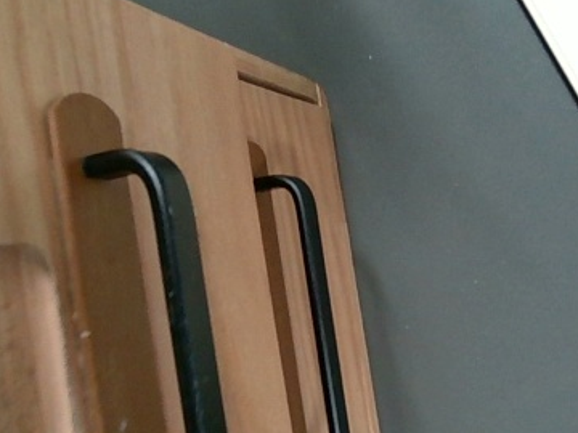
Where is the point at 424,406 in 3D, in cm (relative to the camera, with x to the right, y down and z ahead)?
(9.6, 13.5, 42.9)

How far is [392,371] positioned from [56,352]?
0.976ft

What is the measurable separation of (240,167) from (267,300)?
0.215 feet

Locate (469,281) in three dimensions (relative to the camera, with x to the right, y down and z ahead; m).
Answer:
(0.122, 0.044, 0.409)

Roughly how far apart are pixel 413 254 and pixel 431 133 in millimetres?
84

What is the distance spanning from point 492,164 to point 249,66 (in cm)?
16.9

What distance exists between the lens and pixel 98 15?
0.771 ft

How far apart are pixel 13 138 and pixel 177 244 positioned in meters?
0.058

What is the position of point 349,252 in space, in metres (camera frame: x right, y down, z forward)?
(0.044, 0.026, 0.444)

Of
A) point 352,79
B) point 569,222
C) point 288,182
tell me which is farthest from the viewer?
point 352,79

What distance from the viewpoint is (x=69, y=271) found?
199 millimetres

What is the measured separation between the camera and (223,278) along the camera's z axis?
0.272 m

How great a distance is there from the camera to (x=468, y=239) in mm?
408

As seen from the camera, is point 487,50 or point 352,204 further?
point 352,204

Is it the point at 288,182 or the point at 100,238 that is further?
the point at 288,182

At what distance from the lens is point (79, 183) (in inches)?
8.21

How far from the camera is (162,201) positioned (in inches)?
7.96

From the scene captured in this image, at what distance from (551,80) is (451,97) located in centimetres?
6.4

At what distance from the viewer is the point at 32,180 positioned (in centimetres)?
19.7

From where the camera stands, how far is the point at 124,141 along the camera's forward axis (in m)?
0.232

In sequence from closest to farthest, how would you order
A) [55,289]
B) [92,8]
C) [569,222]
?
1. [55,289]
2. [92,8]
3. [569,222]

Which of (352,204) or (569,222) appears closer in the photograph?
(569,222)

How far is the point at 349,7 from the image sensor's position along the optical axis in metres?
0.441
